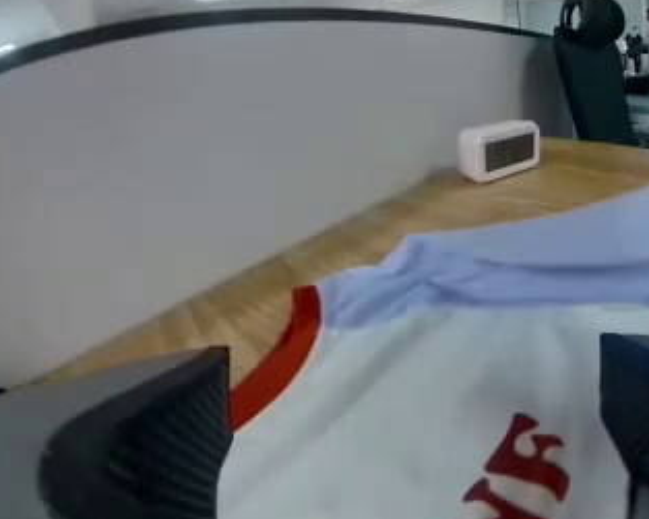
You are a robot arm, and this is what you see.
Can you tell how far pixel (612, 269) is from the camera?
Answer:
18.9 centimeters
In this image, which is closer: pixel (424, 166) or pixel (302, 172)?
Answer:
pixel (302, 172)
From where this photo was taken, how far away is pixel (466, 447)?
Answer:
14.5 centimeters
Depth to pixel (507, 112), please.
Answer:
53.5 centimeters
